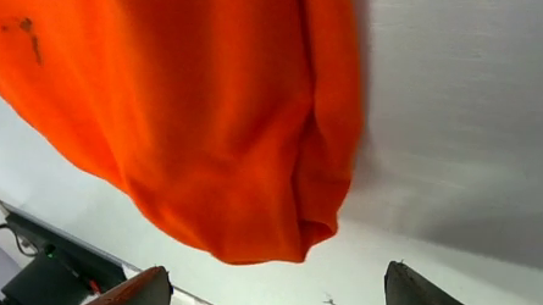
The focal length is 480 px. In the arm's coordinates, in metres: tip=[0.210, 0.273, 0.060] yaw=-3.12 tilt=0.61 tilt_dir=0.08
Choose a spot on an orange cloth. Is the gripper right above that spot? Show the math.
Orange cloth: pixel (176, 49)
Where the gripper would land: (336, 202)
Offset right in the image ≈ -0.029 m
Offset up in the image ≈ 0.066 m
Image right, in the arm's axes = (cos(yaw), sin(yaw)) = (cos(-3.12), sin(-3.12)) = (-1.000, -0.022)
Image up, in the arm's axes = (-sin(yaw), cos(yaw)) = (0.022, -1.000)
Move = offset right × image right + offset up × image up = -0.029 × (-1.000, -0.022) + 0.066 × (0.022, -1.000) = (0.030, -0.065) m
Goal = tip + move = (0.210, 0.273) + (0.030, -0.065) = (0.240, 0.208) m
Length of the move = √(0.030² + (-0.065)²) = 0.072 m
Lined up (within 0.02 m)? 0.072 ≥ 0.02, so no
